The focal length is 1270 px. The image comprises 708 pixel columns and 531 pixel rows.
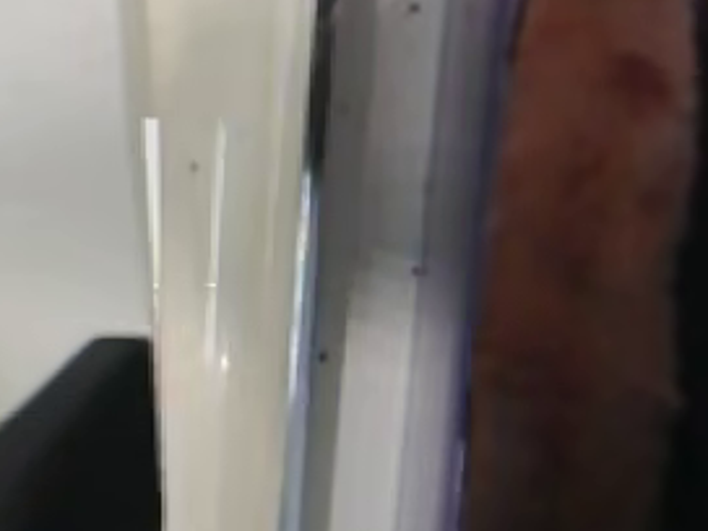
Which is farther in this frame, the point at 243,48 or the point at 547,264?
the point at 243,48

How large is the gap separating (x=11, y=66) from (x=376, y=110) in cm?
5.0

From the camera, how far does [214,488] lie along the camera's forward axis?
20.0cm

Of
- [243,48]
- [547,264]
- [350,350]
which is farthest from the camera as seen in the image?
[350,350]

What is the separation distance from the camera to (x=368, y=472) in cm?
20.4

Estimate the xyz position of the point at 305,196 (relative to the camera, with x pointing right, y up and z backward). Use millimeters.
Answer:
(-7, 10, -183)

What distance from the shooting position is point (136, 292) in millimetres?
186

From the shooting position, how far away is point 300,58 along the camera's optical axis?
174mm

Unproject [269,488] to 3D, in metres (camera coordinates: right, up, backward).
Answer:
(-0.013, -0.034, -0.201)

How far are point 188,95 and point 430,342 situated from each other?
5.4 centimetres

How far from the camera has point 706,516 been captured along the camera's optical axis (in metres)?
0.10

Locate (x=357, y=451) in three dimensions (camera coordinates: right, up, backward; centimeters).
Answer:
(0.1, -2.9, -20.2)

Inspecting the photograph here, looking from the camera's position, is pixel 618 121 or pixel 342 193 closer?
pixel 618 121

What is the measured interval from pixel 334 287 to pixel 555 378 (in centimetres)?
9.5

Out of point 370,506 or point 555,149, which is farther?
point 370,506

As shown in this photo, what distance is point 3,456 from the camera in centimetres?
9.6

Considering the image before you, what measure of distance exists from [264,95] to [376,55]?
0.02 m

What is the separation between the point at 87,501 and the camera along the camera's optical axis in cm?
9.9

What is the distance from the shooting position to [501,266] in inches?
3.98

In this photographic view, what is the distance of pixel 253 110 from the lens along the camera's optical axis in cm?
17.6

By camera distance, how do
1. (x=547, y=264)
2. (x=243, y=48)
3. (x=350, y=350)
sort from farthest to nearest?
(x=350, y=350) > (x=243, y=48) > (x=547, y=264)

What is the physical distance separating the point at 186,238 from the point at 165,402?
2.7 cm
